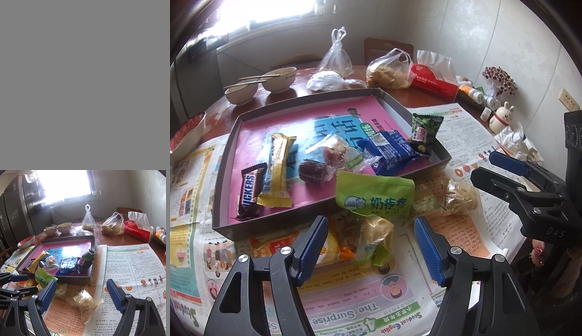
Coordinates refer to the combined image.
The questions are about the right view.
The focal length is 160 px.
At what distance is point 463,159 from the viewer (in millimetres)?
267

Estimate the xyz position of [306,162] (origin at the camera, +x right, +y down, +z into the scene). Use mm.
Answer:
(-72, -16, 162)

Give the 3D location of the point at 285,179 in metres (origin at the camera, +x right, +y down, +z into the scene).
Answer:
(-0.098, 0.002, 0.161)

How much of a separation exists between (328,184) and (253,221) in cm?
9.5

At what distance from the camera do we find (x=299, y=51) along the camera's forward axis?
82.5 centimetres

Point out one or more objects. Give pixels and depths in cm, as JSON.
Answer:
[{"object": "tray", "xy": [440, 152], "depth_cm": 21.4}, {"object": "blue packet", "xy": [389, 152], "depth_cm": 19.2}, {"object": "green pouch", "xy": [376, 194], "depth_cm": 14.8}, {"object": "newspaper", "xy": [349, 310], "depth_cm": 10.8}, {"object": "yellow packet", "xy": [329, 250], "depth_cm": 12.4}]

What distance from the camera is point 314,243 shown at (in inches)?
3.43

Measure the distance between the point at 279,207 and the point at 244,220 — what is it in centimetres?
4.4

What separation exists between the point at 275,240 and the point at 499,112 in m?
0.59

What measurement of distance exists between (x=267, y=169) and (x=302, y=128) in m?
0.11

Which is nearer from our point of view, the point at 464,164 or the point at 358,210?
the point at 358,210

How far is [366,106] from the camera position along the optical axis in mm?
297

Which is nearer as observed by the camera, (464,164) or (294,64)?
(464,164)

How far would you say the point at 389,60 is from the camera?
1.275ft

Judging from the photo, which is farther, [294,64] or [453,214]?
[294,64]

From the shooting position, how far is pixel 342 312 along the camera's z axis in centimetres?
10.6

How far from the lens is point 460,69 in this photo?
705 mm

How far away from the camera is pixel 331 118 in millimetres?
264
